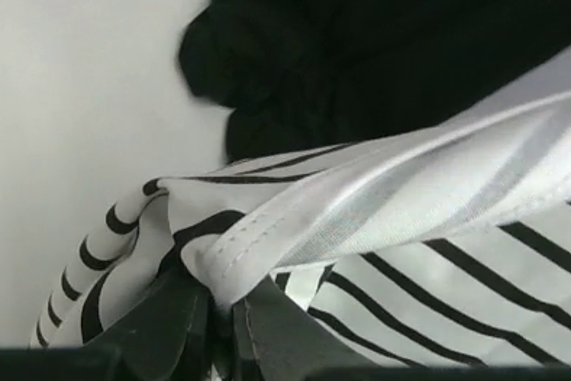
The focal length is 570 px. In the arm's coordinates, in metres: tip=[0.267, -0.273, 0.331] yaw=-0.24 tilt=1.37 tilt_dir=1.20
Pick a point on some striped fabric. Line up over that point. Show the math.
Striped fabric: at (402, 216)
Spot straight below the gripper: (221, 253)
Offset right in the picture ≈ 0.012 m
Offset up in the picture ≈ -0.004 m
Picture right, in the arm's axes = (cos(yaw), sin(yaw)) = (cos(-0.24), sin(-0.24)) = (0.971, -0.238)
Picture up, in the arm's axes = (-sin(yaw), cos(yaw)) = (0.238, 0.971)
Move = offset right × picture right + offset up × picture up = 0.012 × (0.971, -0.238) + (-0.004) × (0.238, 0.971) = (0.011, -0.007) m
New position = tip + move = (0.267, -0.273) + (0.011, -0.007) = (0.278, -0.280) m
Distance to move = √(0.011² + (-0.007)²) = 0.013 m
Lined up to begin with (within 0.02 m)? 0.013 < 0.02, so yes
